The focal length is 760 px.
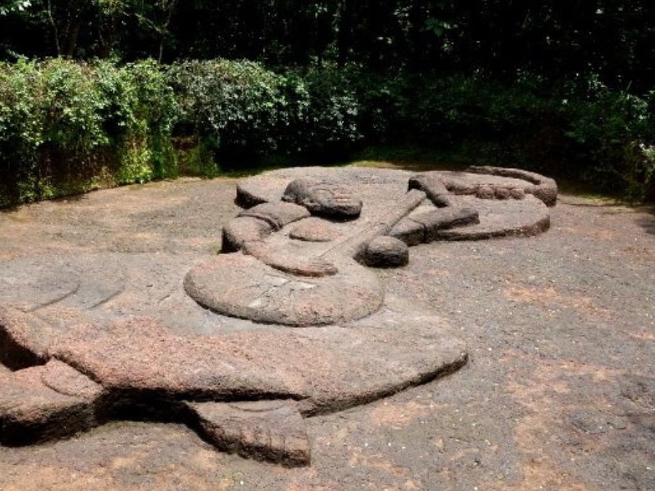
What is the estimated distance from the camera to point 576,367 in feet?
15.2

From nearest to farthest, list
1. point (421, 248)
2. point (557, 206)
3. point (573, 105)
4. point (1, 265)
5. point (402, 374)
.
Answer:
point (402, 374)
point (1, 265)
point (421, 248)
point (557, 206)
point (573, 105)

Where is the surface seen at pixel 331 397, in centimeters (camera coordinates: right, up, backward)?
(2, -77, -388)

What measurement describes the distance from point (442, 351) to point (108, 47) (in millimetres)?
9969

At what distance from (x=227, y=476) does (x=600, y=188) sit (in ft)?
26.2

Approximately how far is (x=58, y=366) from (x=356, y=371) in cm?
156

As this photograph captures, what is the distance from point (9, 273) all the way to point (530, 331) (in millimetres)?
3525

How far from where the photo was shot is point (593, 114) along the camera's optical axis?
10.7m

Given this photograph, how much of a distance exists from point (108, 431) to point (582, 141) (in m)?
8.34

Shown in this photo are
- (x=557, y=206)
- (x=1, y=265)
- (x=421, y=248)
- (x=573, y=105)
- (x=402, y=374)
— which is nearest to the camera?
(x=402, y=374)

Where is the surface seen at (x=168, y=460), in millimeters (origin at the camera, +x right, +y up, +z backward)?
(-733, -993, -3477)

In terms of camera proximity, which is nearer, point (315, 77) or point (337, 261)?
point (337, 261)

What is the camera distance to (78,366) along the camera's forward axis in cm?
387

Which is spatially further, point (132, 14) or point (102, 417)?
point (132, 14)

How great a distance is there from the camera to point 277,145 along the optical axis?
11.3 m

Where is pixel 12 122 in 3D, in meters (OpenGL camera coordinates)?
(-3.26, 1.27, -7.72)

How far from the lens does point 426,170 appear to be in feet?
36.5

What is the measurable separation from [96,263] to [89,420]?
6.43 feet

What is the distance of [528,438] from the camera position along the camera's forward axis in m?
3.80

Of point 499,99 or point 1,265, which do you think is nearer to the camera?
point 1,265

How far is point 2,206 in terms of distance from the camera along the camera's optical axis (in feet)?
25.9

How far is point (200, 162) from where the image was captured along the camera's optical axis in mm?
10300

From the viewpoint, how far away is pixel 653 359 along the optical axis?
15.7 ft
